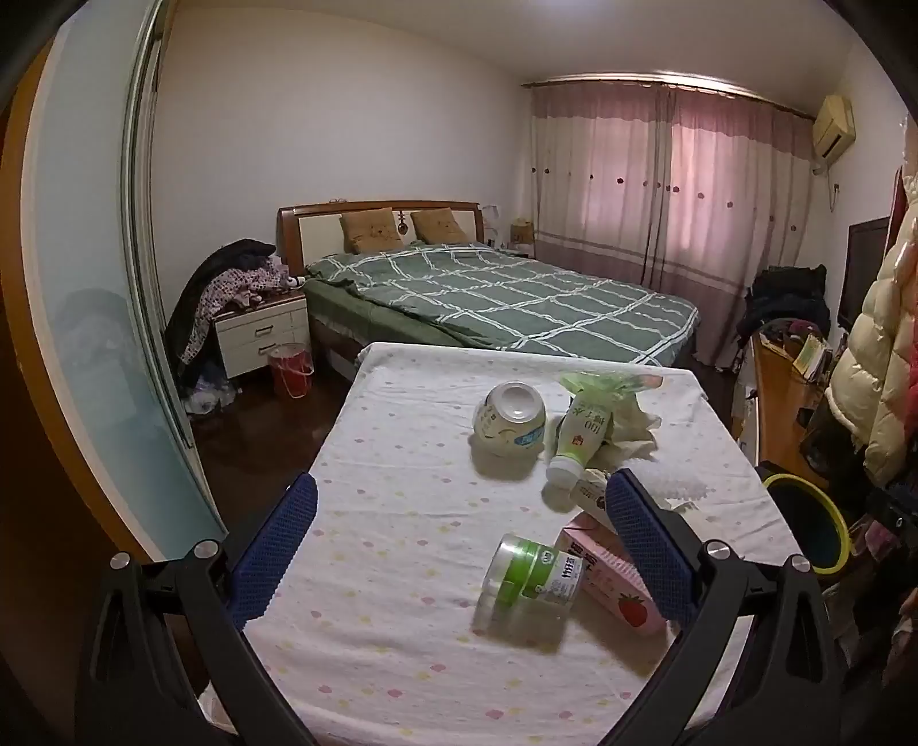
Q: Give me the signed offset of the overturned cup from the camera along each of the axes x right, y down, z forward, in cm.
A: 5.9, 4.7, 38.1
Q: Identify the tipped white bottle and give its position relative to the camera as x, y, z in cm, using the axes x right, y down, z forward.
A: 13.3, 6.7, 36.5
